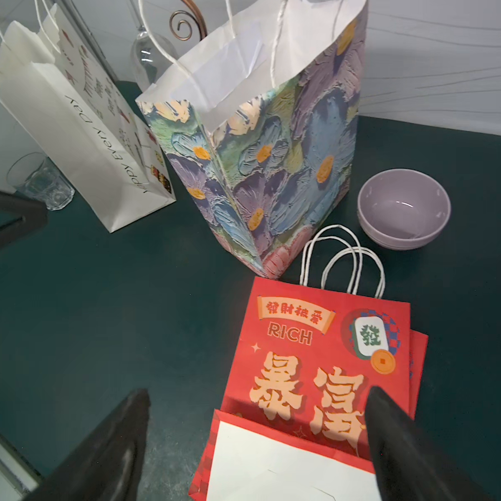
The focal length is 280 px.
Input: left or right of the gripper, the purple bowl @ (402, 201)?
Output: right
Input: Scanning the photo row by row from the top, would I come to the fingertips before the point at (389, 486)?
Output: yes
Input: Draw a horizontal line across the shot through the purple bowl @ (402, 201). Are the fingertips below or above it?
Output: below
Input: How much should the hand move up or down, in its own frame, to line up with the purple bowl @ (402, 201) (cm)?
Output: 5.1cm down
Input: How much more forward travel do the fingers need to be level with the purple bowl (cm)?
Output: 35.6cm
